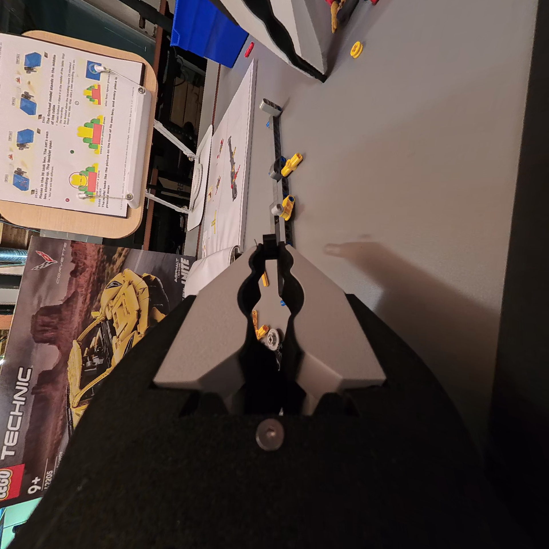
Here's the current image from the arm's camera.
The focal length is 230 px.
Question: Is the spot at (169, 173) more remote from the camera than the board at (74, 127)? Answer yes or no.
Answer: yes

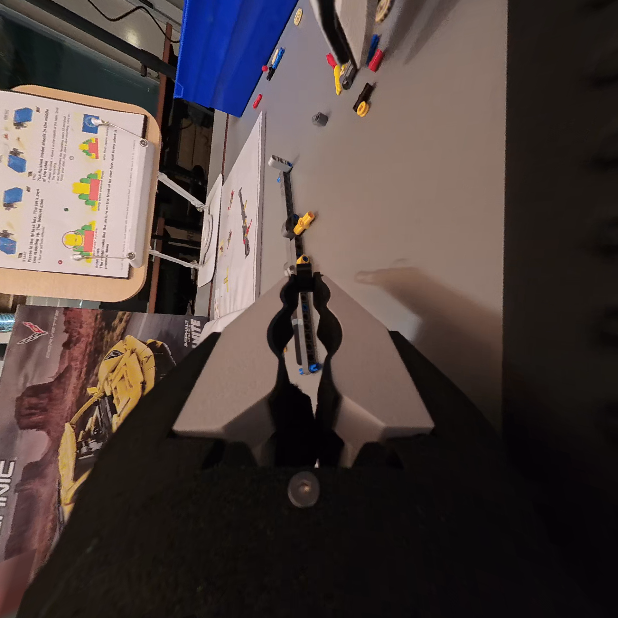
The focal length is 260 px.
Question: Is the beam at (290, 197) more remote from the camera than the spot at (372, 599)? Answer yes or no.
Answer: yes

